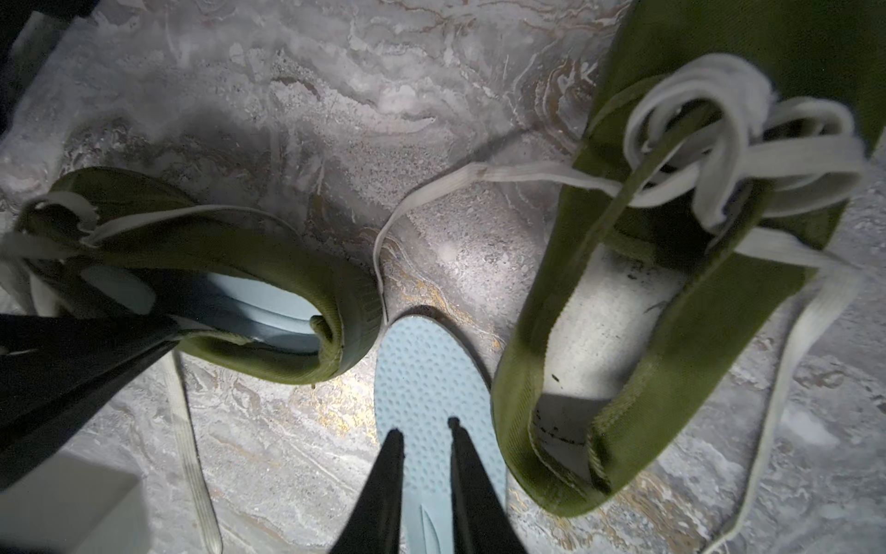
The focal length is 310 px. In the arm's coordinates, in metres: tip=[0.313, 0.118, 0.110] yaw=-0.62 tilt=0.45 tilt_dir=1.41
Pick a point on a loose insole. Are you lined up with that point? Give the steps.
Loose insole: pixel (427, 374)
Where the gripper would land: (464, 351)
Error right in the picture ≈ -0.024 m
Error up in the picture ≈ -0.017 m
Picture right, in the arm's axes = (cos(yaw), sin(yaw)) = (cos(-0.62), sin(-0.62)) = (0.814, -0.581)
Picture up, in the arm's axes = (-sin(yaw), cos(yaw)) = (0.581, 0.814)
Move = error right · picture right + error up · picture up = -0.024 · (0.814, -0.581) + (-0.017) · (0.581, 0.814) = (-0.029, 0.000) m
Goal = tip + move = (0.313, 0.118) + (-0.029, 0.000) = (0.284, 0.118) m
Distance to move = √((-0.029)² + 0.000²) = 0.029 m
Lined up (within 0.02 m)? 0.029 ≥ 0.02, so no
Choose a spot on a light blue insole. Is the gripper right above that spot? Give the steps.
Light blue insole: pixel (268, 306)
Where the gripper would land: (464, 351)
Error right in the picture ≈ -0.119 m
Error up in the picture ≈ 0.023 m
Picture right, in the arm's axes = (cos(yaw), sin(yaw)) = (cos(-0.62), sin(-0.62)) = (0.814, -0.581)
Picture up, in the arm's axes = (-sin(yaw), cos(yaw)) = (0.581, 0.814)
Move = error right · picture right + error up · picture up = -0.119 · (0.814, -0.581) + 0.023 · (0.581, 0.814) = (-0.084, 0.088) m
Goal = tip + move = (0.313, 0.118) + (-0.084, 0.088) = (0.229, 0.206) m
Distance to move = √((-0.084)² + 0.088²) = 0.122 m
Lined up (within 0.02 m)? 0.122 ≥ 0.02, so no
